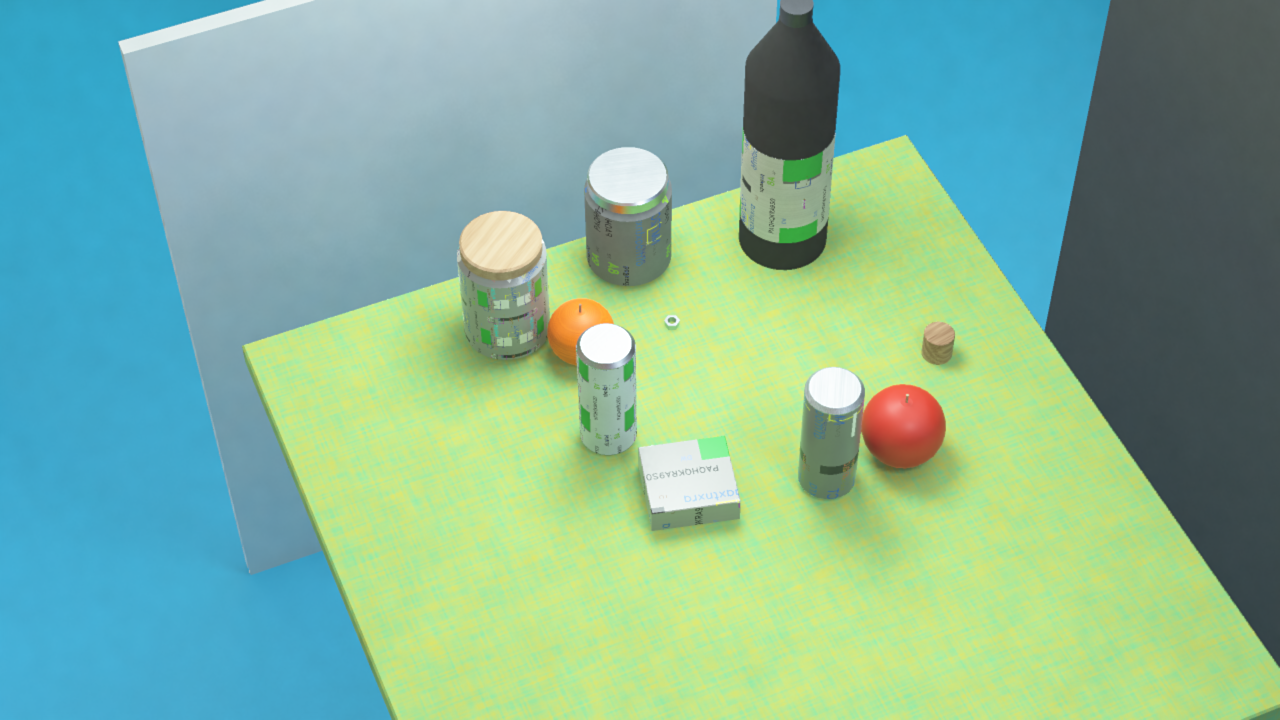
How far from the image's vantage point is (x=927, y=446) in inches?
82.36

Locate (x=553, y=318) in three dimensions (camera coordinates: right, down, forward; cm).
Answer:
(-8.2, -3.9, 218.8)

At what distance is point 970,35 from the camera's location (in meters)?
3.72

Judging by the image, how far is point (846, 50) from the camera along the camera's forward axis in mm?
3703

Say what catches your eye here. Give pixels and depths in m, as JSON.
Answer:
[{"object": "cylinder", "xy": [938, 343], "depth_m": 2.190}]

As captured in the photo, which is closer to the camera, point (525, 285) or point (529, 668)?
point (529, 668)

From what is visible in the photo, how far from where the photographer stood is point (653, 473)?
209.9 centimetres

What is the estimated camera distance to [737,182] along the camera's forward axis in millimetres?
2884

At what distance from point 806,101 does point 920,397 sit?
11.35 inches

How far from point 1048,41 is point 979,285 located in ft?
5.04

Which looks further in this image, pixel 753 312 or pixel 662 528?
pixel 753 312

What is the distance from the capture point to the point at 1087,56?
3.69 metres

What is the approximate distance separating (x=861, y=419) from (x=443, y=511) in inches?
15.30

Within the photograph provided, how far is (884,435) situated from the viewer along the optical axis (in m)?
2.09

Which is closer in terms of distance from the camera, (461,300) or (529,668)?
(529,668)

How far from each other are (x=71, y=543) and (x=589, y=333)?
129.4 centimetres

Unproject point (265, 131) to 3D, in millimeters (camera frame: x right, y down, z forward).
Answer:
(-404, -246, 2502)

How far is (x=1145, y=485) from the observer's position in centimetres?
212.1
